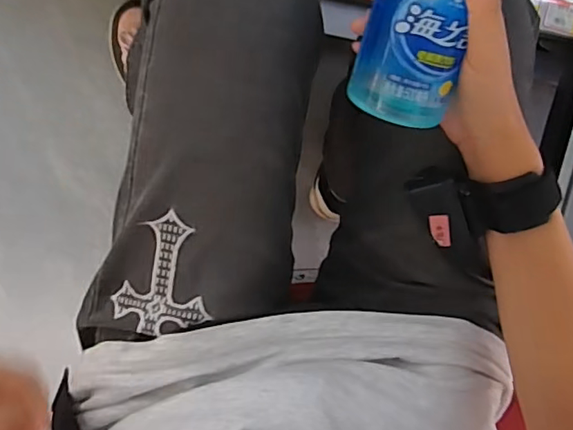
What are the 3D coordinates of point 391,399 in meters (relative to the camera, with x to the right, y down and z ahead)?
(0.070, 0.119, 0.360)

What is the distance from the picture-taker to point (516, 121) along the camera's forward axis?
1.043ft

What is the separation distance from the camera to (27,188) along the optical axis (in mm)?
802

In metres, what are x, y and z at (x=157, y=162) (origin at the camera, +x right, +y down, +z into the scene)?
(-0.085, -0.037, 0.363)

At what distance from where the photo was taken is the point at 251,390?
0.35 metres

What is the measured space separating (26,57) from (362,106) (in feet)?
2.03

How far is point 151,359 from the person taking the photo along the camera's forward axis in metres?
0.38

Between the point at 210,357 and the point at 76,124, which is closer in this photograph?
the point at 210,357

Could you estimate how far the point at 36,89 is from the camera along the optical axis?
2.547 feet

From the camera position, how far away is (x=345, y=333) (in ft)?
1.32

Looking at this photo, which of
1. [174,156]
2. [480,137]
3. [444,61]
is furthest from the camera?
[174,156]

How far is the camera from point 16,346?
33.03 inches

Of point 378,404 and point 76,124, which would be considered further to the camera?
point 76,124

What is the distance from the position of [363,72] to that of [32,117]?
0.62 metres

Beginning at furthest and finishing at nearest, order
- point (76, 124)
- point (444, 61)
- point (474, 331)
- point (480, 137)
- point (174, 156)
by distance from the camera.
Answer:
1. point (76, 124)
2. point (474, 331)
3. point (174, 156)
4. point (480, 137)
5. point (444, 61)

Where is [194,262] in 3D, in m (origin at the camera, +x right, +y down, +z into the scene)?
(-0.061, 0.031, 0.378)

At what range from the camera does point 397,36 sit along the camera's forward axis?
291mm

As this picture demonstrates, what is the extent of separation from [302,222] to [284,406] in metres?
0.53

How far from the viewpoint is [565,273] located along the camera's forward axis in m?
0.33

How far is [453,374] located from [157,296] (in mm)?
214

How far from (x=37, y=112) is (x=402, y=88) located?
2.114 ft

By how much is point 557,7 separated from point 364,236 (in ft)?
1.43

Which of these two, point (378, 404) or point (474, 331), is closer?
point (378, 404)
